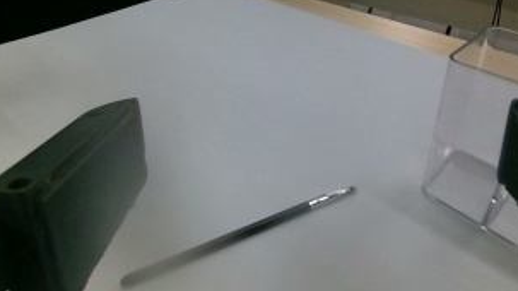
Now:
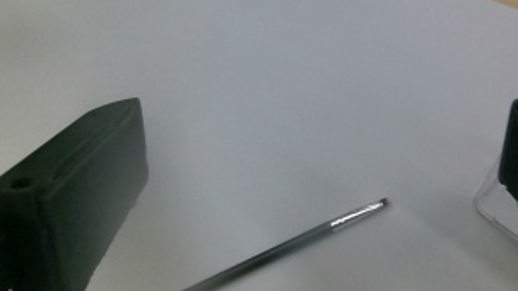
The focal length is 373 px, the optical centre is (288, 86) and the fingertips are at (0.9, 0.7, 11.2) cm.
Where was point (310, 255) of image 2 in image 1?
[292, 227]
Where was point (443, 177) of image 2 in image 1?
[397, 171]
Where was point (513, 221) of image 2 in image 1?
[452, 199]
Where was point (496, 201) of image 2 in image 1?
[439, 186]
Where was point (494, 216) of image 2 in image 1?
[437, 196]
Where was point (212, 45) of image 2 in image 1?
[209, 83]
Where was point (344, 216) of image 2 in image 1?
[319, 197]
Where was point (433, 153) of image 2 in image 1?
[389, 155]
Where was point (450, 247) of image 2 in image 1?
[403, 218]
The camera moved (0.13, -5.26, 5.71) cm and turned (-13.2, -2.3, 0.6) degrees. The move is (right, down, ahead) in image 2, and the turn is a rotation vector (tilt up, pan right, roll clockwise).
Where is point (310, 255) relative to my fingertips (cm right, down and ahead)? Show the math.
In image 1: (292, 227)
Lens distortion: small
Corrected for the turn = (292, 227) rotated by (13.2, 2.3, -0.6) degrees = (307, 135)
Parallax in y = 135 - 255 = -120 px
Pixels from centre = 135 - 86 = 49 px
Depth = (focal length · move down - pixels from centre · move ahead) / parallax = (373 · (-5.26) - 49 · 5.71) / (-120) = (-1961.98 - 279.79) / (-120) = -2241.77 / (-120) = 18.7 cm
Right of the camera = (x - centre x) · depth / focal length = (310 - 288) · 18.7 / 373 = 1.1 cm
Down from the camera = (y - centre y) · depth / focal length = (255 - 86) · 18.7 / 373 = 8.5 cm
From the fingertips = (right, down, depth) - fingertips = (1.1, 8.5, 18.7) - (0.9, 0.7, 11.2) = (0.2, 7.8, 7.5) cm
Would the fingertips close on that exact spot? no
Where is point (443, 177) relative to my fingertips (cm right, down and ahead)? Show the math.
In image 1: (397, 171)
Lens distortion: small
Corrected for the turn = (397, 171) rotated by (13.2, 2.3, -0.6) degrees = (411, 83)
Parallax in y = 83 - 177 = -94 px
Pixels from centre = 83 - 86 = -3 px
Depth = (focal length · move down - pixels from centre · move ahead) / parallax = (373 · (-5.26) - (-3) · 5.71) / (-94) = (-1961.98 - (-17.13)) / (-94) = -1944.85 / (-94) = 20.7 cm
Right of the camera = (x - centre x) · depth / focal length = (443 - 288) · 20.7 / 373 = 8.6 cm
Down from the camera = (y - centre y) · depth / focal length = (177 - 86) · 20.7 / 373 = 5.1 cm
From the fingertips = (right, down, depth) - fingertips = (8.6, 5.1, 20.7) - (0.9, 0.7, 11.2) = (7.7, 4.4, 9.5) cm
Would the fingertips close on that exact spot? no
